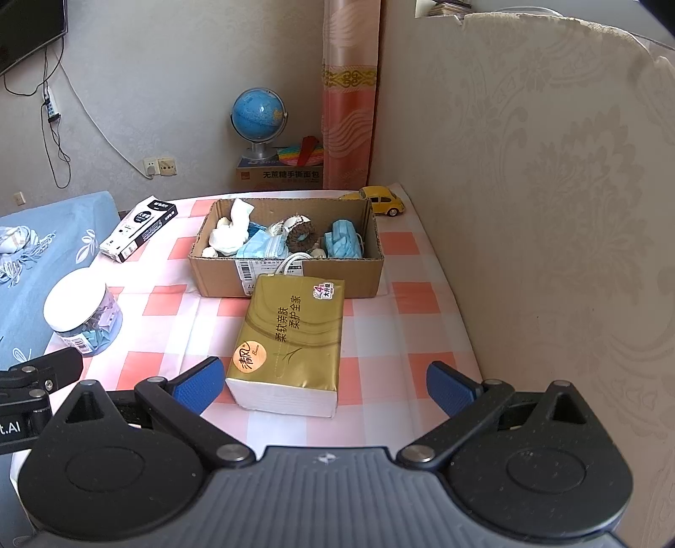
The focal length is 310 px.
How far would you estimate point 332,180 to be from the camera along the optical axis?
97.0cm

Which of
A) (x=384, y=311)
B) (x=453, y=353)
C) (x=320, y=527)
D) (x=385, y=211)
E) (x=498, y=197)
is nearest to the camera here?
(x=320, y=527)

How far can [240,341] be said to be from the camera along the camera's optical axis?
0.276 m

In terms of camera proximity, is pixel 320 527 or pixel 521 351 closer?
pixel 320 527

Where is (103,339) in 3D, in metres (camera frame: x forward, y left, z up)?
(0.323, 0.285, -0.064)

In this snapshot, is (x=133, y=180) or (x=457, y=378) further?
(x=133, y=180)

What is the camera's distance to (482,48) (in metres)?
0.254

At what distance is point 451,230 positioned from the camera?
41.5 centimetres

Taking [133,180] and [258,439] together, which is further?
[133,180]

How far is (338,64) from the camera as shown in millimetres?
700

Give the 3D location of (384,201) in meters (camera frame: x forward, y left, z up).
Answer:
(0.522, -0.099, 0.151)

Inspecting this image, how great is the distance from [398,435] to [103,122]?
1652 millimetres

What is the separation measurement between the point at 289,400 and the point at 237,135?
128.1cm

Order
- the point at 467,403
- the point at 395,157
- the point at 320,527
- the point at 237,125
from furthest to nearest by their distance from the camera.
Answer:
the point at 237,125
the point at 395,157
the point at 467,403
the point at 320,527

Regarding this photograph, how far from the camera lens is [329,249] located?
0.427 m

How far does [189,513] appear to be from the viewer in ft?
0.123

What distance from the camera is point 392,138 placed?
0.695 meters

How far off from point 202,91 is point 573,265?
1384 millimetres

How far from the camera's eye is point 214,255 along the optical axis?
383mm

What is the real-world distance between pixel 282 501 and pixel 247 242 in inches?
14.39

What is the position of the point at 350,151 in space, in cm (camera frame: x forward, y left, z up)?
(90.2, -7.3, 42.3)

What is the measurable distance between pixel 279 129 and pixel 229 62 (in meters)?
0.384

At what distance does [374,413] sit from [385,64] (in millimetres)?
833
